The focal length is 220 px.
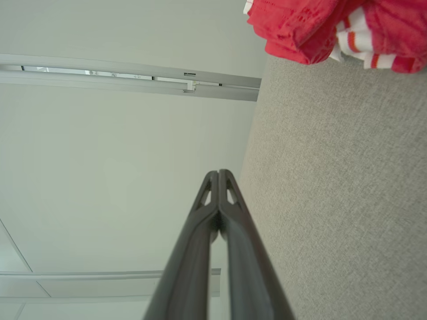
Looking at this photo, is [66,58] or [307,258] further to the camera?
[66,58]

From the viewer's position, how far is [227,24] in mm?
596

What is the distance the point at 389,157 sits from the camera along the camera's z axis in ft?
0.46

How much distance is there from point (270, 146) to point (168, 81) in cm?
46.4

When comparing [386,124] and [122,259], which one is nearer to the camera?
[386,124]

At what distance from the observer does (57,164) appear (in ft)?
2.51

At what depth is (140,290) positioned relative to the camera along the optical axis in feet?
3.96

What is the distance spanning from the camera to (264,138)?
0.34 meters

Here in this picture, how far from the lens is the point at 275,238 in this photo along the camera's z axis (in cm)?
27.7

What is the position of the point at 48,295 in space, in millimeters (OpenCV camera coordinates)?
(-933, 766, 1186)

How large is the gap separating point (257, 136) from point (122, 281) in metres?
1.18

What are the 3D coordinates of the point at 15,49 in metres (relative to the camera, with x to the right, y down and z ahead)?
(-0.540, -0.304, 0.566)

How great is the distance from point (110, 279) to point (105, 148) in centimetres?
78.8

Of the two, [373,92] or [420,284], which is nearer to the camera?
[420,284]

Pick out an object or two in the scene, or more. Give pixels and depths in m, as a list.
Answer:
- garment (345,27): 0.130 m

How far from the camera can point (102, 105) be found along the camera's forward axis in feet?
2.21

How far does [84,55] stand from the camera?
23.45 inches

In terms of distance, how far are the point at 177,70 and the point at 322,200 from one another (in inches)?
22.87
